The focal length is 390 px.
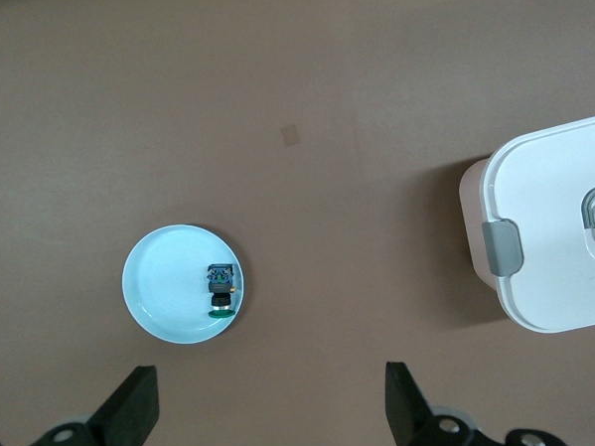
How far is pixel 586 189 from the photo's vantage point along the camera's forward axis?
423mm

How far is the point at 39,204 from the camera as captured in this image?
58.8 cm

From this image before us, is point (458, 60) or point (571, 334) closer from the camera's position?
point (458, 60)

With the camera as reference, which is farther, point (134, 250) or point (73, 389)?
point (73, 389)

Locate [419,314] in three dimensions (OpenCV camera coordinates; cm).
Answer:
(19.1, 14.3, 59.9)

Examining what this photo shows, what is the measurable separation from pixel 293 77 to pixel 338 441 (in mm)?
576

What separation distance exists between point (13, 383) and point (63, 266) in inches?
8.45

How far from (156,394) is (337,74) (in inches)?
20.30

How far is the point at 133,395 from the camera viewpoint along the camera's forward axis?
0.128 m

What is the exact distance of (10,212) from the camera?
59.0 cm

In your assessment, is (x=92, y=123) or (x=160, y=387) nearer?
(x=92, y=123)

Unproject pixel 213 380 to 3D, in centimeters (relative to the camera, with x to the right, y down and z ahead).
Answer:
(-13.5, 25.3, 61.3)

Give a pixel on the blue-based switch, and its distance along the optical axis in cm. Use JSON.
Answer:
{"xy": [223, 288], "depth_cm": 56.7}

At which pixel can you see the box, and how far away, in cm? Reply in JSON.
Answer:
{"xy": [552, 239], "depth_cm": 42.9}

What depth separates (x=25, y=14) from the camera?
1.840 ft

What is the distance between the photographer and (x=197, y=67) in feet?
1.855

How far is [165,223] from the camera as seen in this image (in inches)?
23.19

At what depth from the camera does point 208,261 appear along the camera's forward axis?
0.592m

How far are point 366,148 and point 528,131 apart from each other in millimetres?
245

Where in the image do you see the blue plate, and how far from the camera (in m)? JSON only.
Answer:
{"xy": [155, 290], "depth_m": 0.597}
